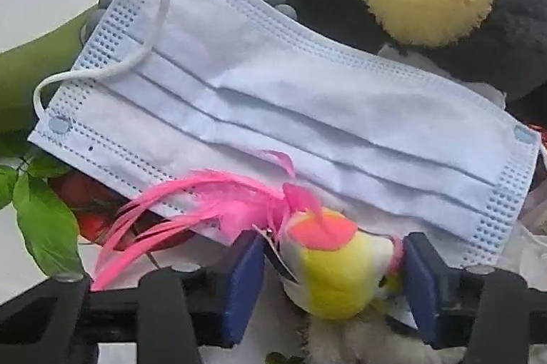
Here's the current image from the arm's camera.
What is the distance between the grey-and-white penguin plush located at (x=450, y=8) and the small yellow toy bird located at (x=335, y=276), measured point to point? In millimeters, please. 115 mm
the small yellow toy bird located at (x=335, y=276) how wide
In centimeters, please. 3.3 cm
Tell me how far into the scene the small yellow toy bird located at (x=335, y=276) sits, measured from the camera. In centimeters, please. 13.8 cm
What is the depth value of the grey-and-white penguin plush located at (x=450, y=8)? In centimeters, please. 20.2 cm
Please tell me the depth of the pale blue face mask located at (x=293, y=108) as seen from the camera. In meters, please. 0.196 m
